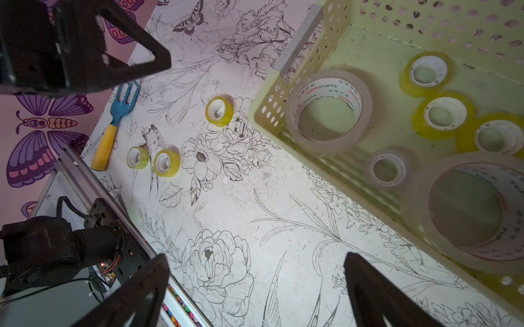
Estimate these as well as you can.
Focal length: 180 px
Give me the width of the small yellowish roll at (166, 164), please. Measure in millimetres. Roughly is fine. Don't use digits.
Fifty-two millimetres

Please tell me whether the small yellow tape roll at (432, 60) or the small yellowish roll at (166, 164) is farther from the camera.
The small yellowish roll

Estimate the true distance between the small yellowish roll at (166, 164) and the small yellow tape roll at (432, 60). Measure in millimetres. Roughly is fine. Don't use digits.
Four hundred twenty-two millimetres

